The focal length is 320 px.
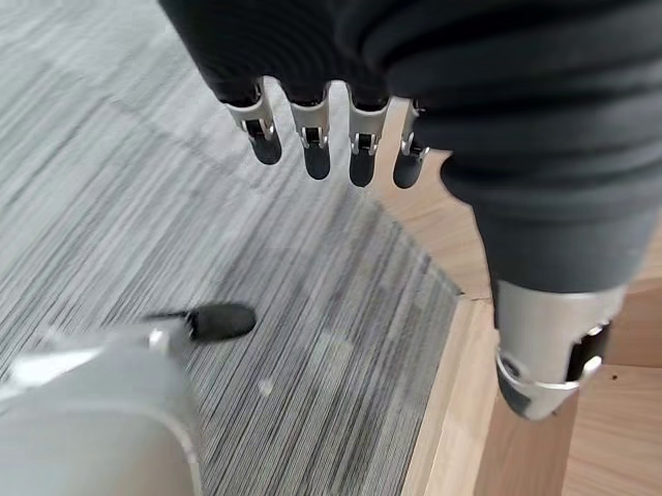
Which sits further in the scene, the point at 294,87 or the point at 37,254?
the point at 37,254

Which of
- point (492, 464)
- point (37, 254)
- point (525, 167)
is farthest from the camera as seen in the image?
point (492, 464)

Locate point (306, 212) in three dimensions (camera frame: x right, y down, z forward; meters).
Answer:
(-0.068, -0.120, 0.717)

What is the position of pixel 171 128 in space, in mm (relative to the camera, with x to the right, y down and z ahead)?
(-337, -280, 662)

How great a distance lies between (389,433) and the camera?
0.65m

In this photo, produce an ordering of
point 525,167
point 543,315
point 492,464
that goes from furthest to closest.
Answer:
1. point 492,464
2. point 543,315
3. point 525,167

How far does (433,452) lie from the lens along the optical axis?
628mm

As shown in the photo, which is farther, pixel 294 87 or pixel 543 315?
pixel 294 87

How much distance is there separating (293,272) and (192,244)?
198 millimetres

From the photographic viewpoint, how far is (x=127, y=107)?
64.5 cm

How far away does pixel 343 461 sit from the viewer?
613 millimetres

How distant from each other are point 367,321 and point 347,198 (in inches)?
11.40

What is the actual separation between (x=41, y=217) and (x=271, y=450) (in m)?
0.56

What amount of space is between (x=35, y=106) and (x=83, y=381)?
2.121ft

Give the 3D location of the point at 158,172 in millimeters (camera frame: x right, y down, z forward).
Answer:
(-346, -183, 633)

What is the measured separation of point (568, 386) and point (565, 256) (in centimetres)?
6.2

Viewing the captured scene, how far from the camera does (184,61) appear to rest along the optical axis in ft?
2.34

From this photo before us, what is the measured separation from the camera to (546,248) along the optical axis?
62 millimetres

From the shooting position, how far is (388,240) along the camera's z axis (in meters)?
0.77

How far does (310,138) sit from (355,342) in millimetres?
566

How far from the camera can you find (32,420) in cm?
16.2

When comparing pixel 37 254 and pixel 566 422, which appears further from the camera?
pixel 566 422

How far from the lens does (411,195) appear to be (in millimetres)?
641
